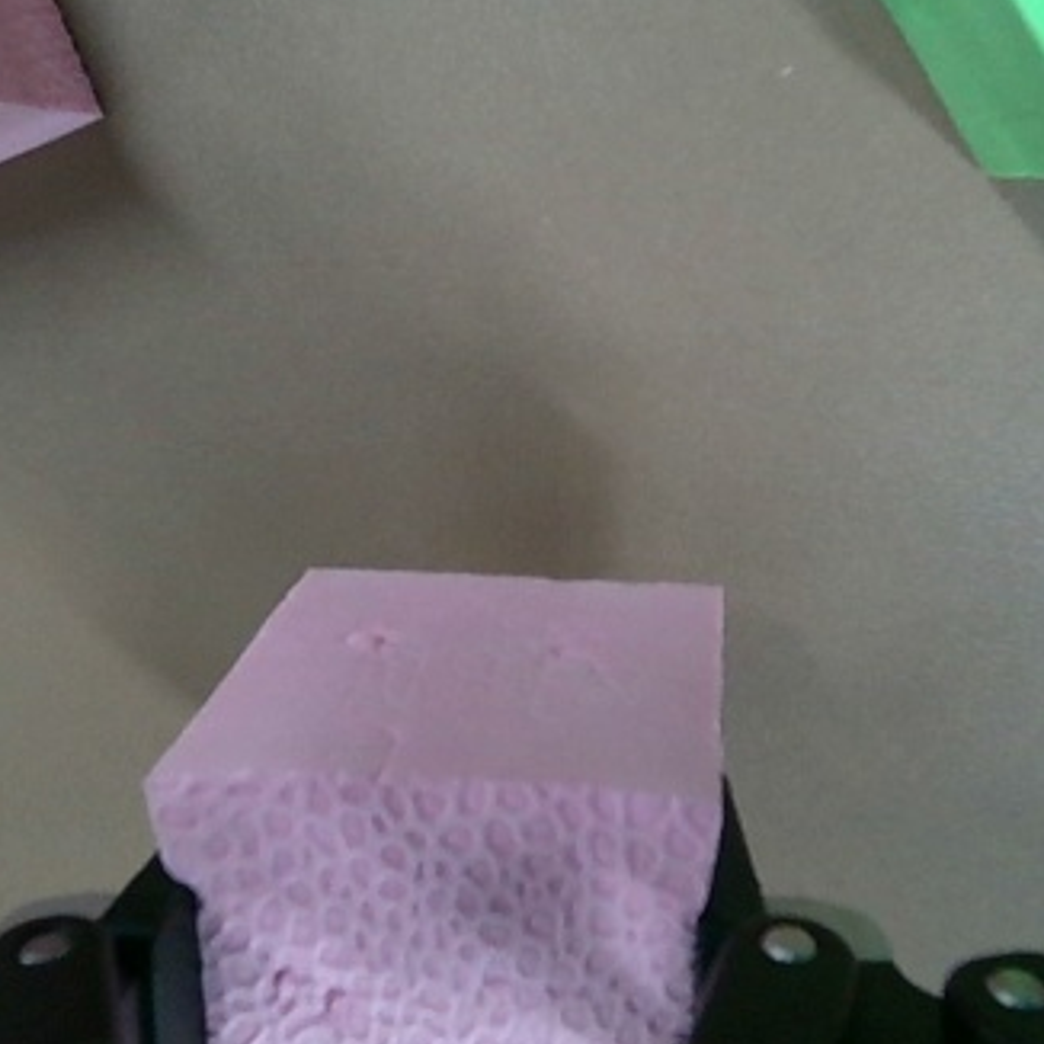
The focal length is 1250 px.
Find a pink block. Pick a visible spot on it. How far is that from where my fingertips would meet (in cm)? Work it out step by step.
Where the fingertips would meet: pixel (467, 880), depth: about 16.4 cm
Pink block: pixel (440, 805), depth: about 12.2 cm
Ahead = object depth - fingertip depth = 12.2 - 16.4 = -4.2 cm
Right of the fingertips: about 0.0 cm
Down from the fingertips: about -2.3 cm
Straight-line distance = sqrt(ahead^2 + right^2 + down^2) = sqrt((-4.2)^2 + 0.0^2 + (-2.3)^2) = 4.8 cm
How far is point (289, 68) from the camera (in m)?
0.202
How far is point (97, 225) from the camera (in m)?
0.210
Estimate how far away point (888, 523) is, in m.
0.207
